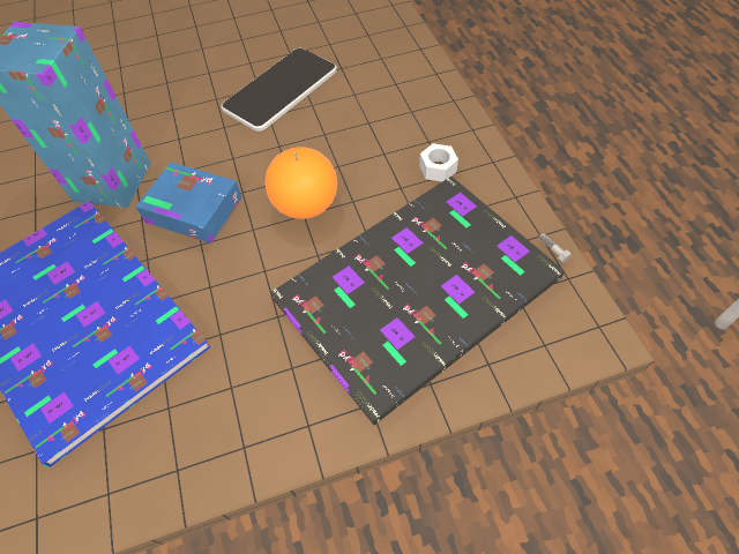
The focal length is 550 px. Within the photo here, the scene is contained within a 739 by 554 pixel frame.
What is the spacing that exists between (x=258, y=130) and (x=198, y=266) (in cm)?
20.7

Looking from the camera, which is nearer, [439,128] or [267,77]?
[439,128]

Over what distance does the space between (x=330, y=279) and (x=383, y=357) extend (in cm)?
10.0

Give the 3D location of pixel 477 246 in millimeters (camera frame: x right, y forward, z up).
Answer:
(112, 568, 32)

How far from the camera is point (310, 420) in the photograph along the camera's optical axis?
1.603 ft

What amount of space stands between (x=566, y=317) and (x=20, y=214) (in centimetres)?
61.5

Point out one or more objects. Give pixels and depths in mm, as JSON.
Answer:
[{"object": "book", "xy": [413, 294], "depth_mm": 539}, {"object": "nut", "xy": [438, 156], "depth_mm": 647}, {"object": "box", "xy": [69, 113], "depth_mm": 517}]

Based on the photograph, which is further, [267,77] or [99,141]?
[267,77]

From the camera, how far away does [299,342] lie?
53.1 centimetres

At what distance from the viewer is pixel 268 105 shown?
0.706 meters

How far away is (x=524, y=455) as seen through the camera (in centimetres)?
114.9

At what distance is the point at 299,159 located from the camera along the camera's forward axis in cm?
56.4

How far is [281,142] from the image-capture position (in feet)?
2.232

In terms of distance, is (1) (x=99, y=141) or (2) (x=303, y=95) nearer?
(1) (x=99, y=141)

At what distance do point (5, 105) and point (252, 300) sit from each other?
296 millimetres

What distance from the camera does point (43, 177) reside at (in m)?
0.663

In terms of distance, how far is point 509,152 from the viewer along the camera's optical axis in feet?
2.156

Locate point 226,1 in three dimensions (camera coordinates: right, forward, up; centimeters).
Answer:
(-22.2, 85.3, 42.9)
